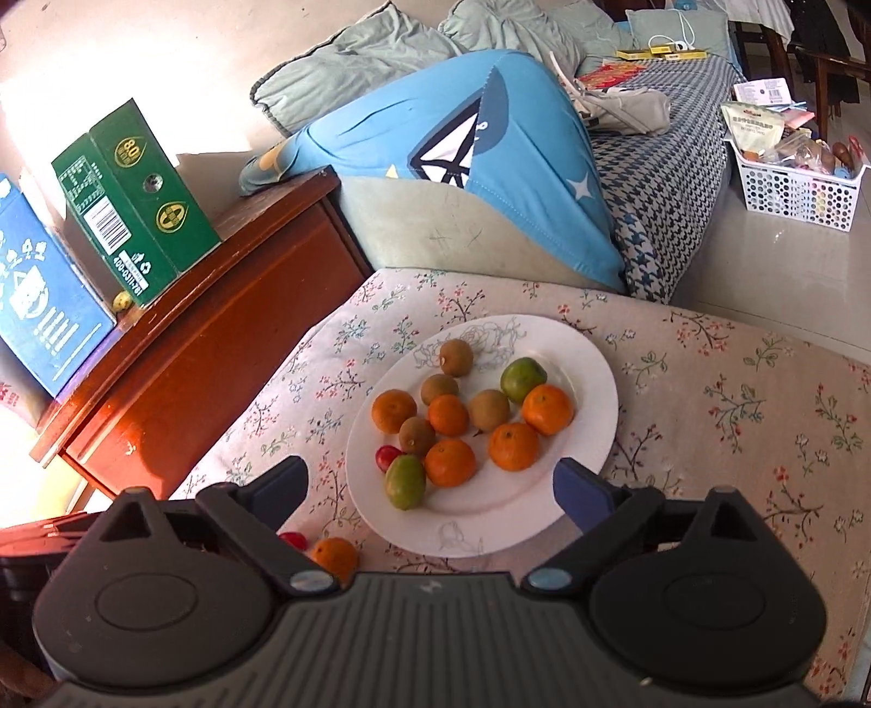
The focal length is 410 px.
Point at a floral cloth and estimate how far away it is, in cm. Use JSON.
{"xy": [721, 402], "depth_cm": 21.2}
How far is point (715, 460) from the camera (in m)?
0.193
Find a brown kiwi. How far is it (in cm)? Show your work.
Position in the image: (455, 355)
Endpoints: (439, 358), (473, 358)
Apparent size = 473 - 439 = 34 px
Actual size ≈ 2.7 cm
Depth = focal length · actual size / apparent size = 410 · 2.7 / 34 = 32.6 cm
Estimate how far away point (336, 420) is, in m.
0.368
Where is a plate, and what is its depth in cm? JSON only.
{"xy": [479, 517], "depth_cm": 23.2}
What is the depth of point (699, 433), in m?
0.208
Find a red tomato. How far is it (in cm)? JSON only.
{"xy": [388, 453], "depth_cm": 28.2}
